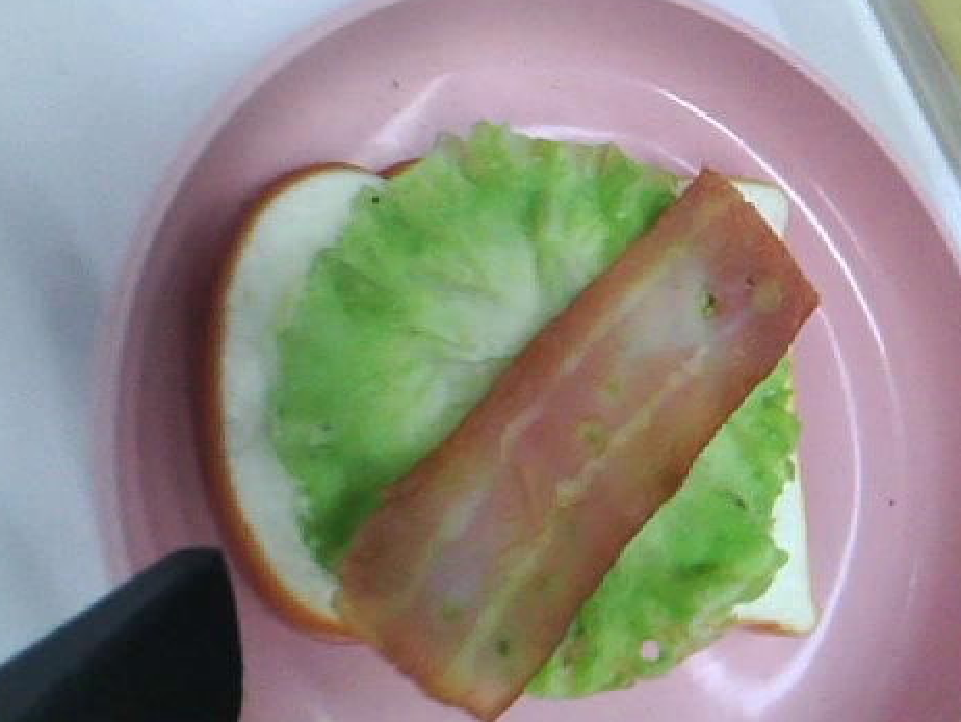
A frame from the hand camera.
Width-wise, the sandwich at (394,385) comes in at 12.8 cm.
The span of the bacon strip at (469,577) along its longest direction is 12.5 cm.
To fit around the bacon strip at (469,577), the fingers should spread 4.3 cm.
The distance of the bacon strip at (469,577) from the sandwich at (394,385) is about 4.0 cm.
